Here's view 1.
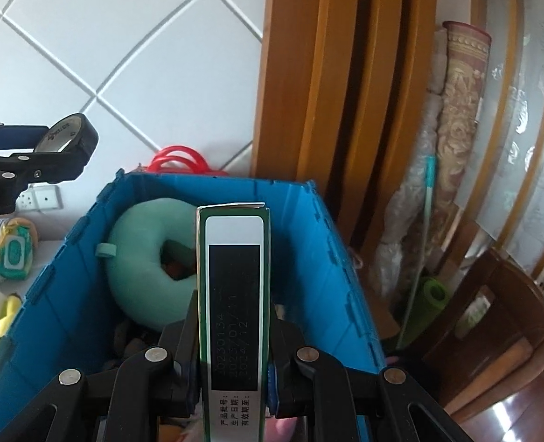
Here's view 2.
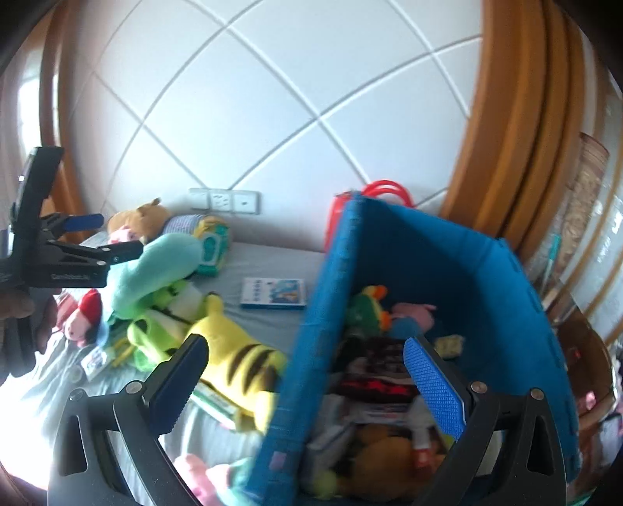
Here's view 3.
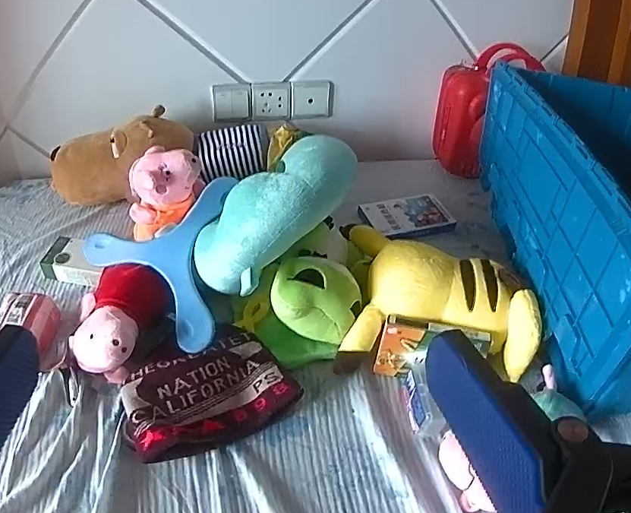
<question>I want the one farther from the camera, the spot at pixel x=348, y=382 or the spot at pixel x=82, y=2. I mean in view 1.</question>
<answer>the spot at pixel x=82, y=2</answer>
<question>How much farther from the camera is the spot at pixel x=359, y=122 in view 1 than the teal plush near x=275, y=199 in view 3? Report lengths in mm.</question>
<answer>165 millimeters</answer>
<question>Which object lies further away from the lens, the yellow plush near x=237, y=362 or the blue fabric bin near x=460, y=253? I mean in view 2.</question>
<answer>the blue fabric bin</answer>
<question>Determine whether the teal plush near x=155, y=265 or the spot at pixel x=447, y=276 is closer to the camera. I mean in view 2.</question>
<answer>the teal plush near x=155, y=265</answer>
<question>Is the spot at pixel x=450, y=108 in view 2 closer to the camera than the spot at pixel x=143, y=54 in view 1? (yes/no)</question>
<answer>yes</answer>
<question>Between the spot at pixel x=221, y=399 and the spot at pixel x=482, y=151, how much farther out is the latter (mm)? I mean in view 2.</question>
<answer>120 millimeters</answer>
